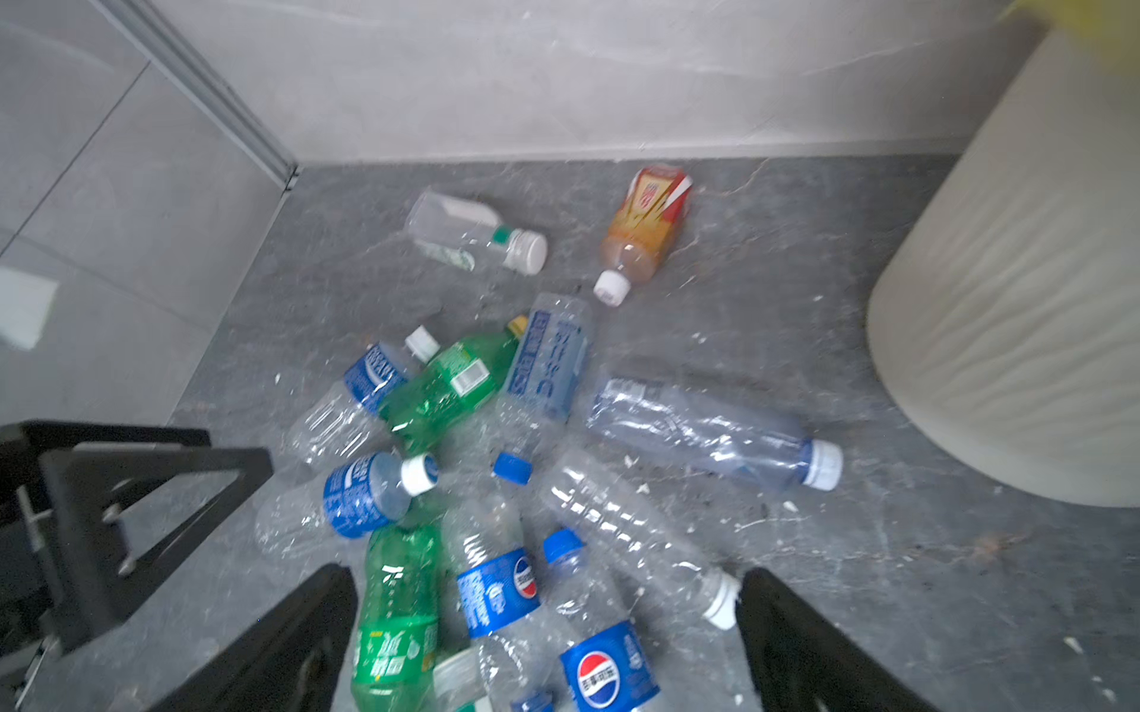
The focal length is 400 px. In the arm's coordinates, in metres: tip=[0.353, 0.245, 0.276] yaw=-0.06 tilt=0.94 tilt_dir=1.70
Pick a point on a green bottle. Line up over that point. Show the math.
Green bottle: pixel (461, 379)
Where the gripper would land: (618, 570)
Error right in the picture ~ -0.129 m
Error up in the picture ~ 0.146 m
Picture right, in the arm's axes = (cos(yaw), sin(yaw)) = (cos(-0.06), sin(-0.06)) = (0.998, -0.060)
Picture up, in the arm's axes = (-sin(yaw), cos(yaw)) = (0.060, 0.998)
Move = error right * picture right + error up * picture up = -0.129 * (0.998, -0.060) + 0.146 * (0.060, 0.998) = (-0.120, 0.153) m
Goal = tip + move = (0.353, 0.245) + (-0.120, 0.153) = (0.233, 0.398) m
Length of the move = sqrt((-0.120)**2 + 0.153**2) = 0.194 m
Lined up before the move (within 0.02 m)? 0.194 >= 0.02, so no
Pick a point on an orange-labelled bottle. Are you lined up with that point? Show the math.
Orange-labelled bottle: pixel (647, 221)
Where the gripper would land: (618, 570)
Error right in the picture ~ 0.052 m
Error up in the picture ~ 0.274 m
Picture right, in the arm's axes = (cos(yaw), sin(yaw)) = (cos(-0.06), sin(-0.06)) = (0.998, -0.060)
Picture up, in the arm's axes = (-sin(yaw), cos(yaw)) = (0.060, 0.998)
Move = error right * picture right + error up * picture up = 0.052 * (0.998, -0.060) + 0.274 * (0.060, 0.998) = (0.068, 0.270) m
Goal = tip + move = (0.353, 0.245) + (0.068, 0.270) = (0.421, 0.515) m
Length of the move = sqrt(0.068**2 + 0.270**2) = 0.278 m
Lined up (within 0.02 m)? 0.278 >= 0.02, so no
